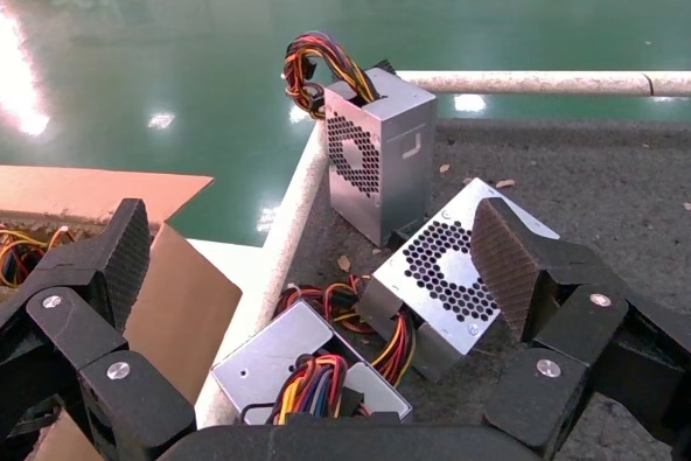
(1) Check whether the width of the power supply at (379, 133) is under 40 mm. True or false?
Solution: False
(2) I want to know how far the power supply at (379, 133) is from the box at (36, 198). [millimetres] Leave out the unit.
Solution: 396
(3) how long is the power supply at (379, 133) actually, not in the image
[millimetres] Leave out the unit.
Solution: 181
